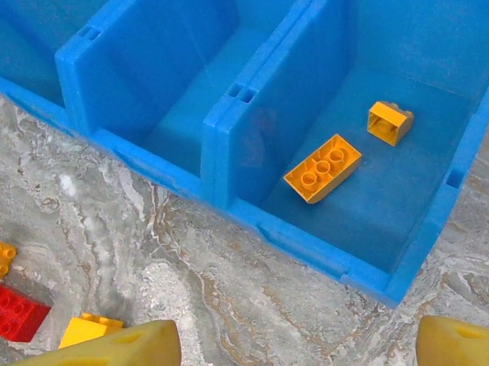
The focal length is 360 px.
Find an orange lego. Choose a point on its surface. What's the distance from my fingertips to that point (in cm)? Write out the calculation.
Where the fingertips would meet: pixel (298, 336), depth ≈ 9.3 cm
Orange lego: pixel (327, 168), depth ≈ 31.5 cm
Ahead = object depth - fingertip depth = 31.5 - 9.3 = 22.2 cm
Right of the fingertips ≈ 2.7 cm
Down from the fingertips ≈ -6.4 cm
Total distance = sqrt(ahead^2 + right^2 + down^2) = sqrt(22.2^2 + 2.7^2 + (-6.4)^2) = 23.3 cm
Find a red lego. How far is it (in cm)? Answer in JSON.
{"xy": [23, 314], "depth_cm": 29.5}
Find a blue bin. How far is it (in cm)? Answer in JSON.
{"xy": [211, 83], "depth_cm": 39.6}
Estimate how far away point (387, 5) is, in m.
0.311
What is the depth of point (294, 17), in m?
0.268
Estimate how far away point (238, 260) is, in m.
0.313
